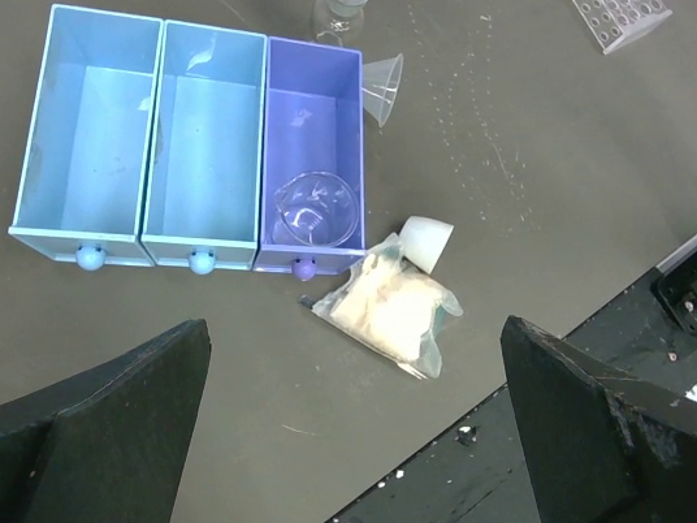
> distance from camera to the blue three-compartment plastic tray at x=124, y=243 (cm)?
Its depth is about 32.8 centimetres.
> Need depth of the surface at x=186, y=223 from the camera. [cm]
I'd estimate 40.3 centimetres.
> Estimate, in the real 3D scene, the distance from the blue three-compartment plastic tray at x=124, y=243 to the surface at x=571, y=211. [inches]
I get 16.1 inches.
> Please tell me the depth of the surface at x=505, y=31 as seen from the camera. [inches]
Looks like 21.0 inches.
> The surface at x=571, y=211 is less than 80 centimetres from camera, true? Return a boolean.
True
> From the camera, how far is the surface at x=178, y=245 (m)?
Close to 0.335 metres.
